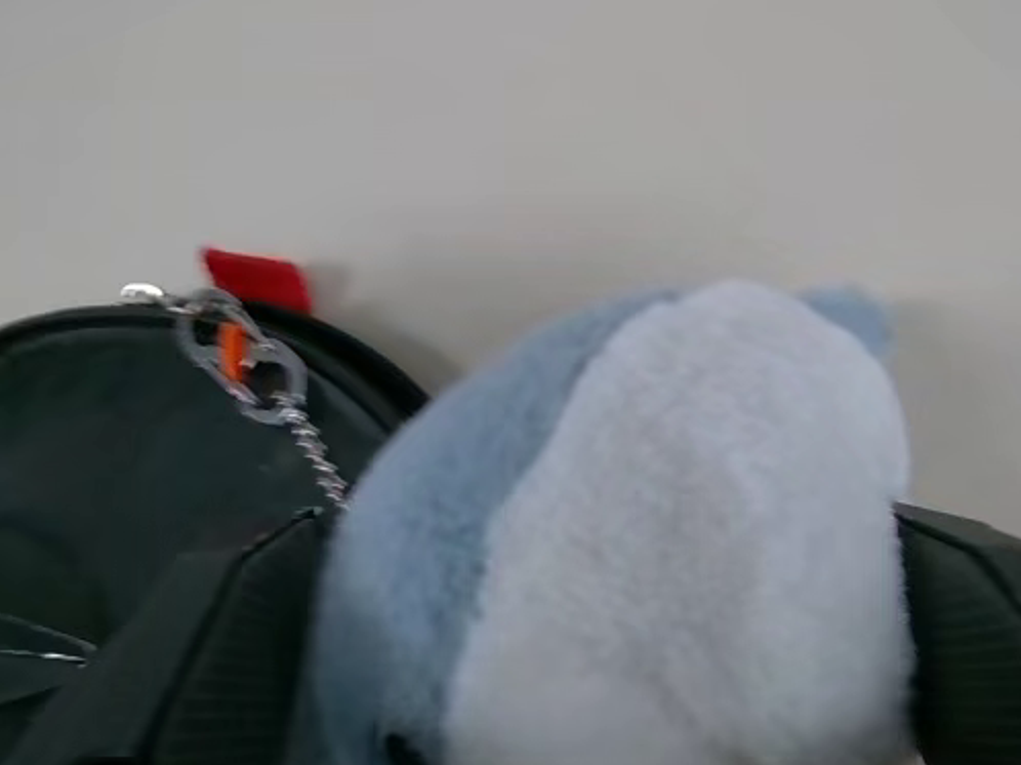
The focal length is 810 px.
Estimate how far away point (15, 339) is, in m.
0.19
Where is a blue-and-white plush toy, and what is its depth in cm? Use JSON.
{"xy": [616, 657], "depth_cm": 7.5}
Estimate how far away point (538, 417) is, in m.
0.08
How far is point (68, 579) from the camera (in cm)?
17.2
